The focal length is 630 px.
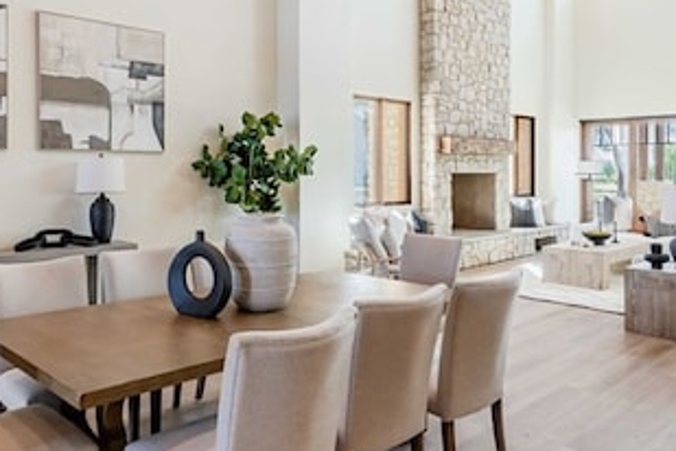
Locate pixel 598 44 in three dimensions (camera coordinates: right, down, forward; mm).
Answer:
(4451, -3118, 10447)

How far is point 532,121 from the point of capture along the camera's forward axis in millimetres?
10384

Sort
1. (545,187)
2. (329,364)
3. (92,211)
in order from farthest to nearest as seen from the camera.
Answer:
(545,187), (92,211), (329,364)

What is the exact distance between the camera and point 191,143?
574cm

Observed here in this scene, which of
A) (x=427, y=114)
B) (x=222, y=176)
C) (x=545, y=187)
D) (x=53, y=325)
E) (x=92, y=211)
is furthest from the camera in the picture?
(x=545, y=187)

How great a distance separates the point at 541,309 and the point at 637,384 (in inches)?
73.0

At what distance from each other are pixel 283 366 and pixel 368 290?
1.35m

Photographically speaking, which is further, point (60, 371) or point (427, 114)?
point (427, 114)

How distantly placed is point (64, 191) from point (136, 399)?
123 inches

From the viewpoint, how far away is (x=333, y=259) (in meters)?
6.65

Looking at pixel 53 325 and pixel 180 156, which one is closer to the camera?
pixel 53 325

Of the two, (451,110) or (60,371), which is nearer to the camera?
(60,371)

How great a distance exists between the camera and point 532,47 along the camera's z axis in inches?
399

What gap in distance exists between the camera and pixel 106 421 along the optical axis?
6.77ft

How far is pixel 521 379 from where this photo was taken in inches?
155

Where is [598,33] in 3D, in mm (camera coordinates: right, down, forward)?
(4458, -3309, 10442)

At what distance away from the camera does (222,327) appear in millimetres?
2350

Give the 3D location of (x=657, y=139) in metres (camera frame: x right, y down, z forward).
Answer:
(5.11, -1.42, 9.93)

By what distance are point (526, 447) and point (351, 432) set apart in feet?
4.15

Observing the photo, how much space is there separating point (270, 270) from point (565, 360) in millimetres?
2641

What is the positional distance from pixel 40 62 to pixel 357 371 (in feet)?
12.6

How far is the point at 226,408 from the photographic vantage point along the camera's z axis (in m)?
1.65

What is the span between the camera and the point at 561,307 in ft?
19.0
